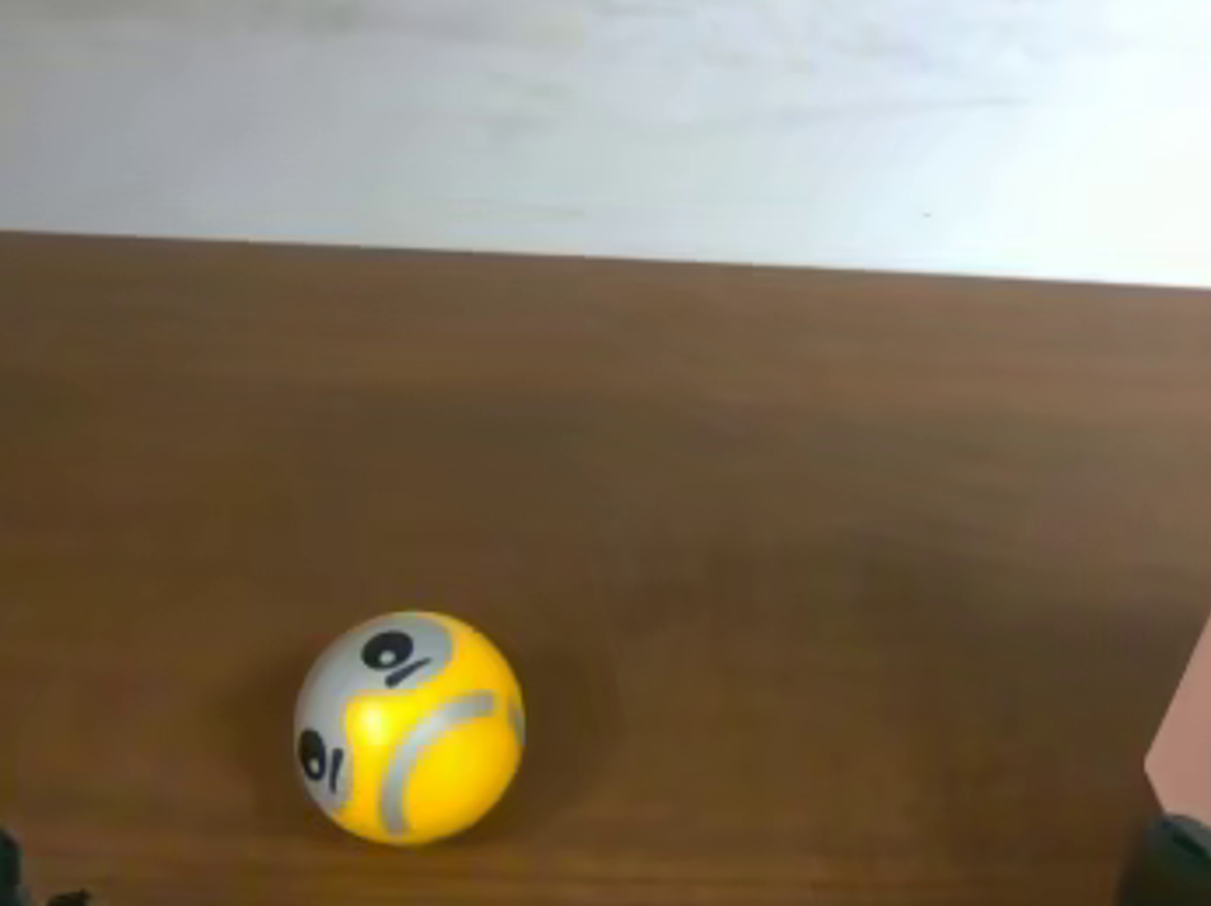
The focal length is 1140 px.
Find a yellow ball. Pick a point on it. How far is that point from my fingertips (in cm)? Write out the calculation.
Where the fingertips would meet: pixel (579, 884), depth ≈ 9.5 cm
Yellow ball: pixel (411, 704), depth ≈ 27.4 cm
Forward = object depth − fingertip depth = 27.4 − 9.5 = 17.9 cm
Right of the fingertips ≈ -4.2 cm
Down from the fingertips ≈ 2.0 cm
Straight-line distance = √(forward² + right² + down²) = √(17.9² + (-4.2)² + 2.0²) = 18.5 cm
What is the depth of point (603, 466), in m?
0.449
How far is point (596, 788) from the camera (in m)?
0.316
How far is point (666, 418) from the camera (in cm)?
48.1
